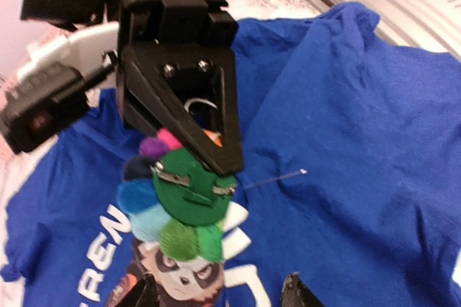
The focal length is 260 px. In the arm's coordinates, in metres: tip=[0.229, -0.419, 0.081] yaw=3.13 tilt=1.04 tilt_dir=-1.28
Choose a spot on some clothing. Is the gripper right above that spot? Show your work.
Clothing: at (356, 110)
Spot straight below the gripper: (265, 288)
Gap right in the picture ≈ 0.074 m
Gap up in the picture ≈ 0.099 m
Picture right, in the arm's axes = (cos(yaw), sin(yaw)) = (cos(3.13), sin(3.13)) = (-1.000, 0.012)
Picture up, in the arm's axes = (-sin(yaw), cos(yaw)) = (-0.012, -1.000)
Move = gap right × picture right + gap up × picture up = 0.074 × (-1.000, 0.012) + 0.099 × (-0.012, -1.000) = (-0.075, -0.098) m
Goal = tip + move = (0.229, -0.419) + (-0.075, -0.098) = (0.154, -0.517) m
Distance to move = √((-0.075)² + (-0.098)²) = 0.123 m
Lined up (within 0.02 m)? 0.123 ≥ 0.02, so no
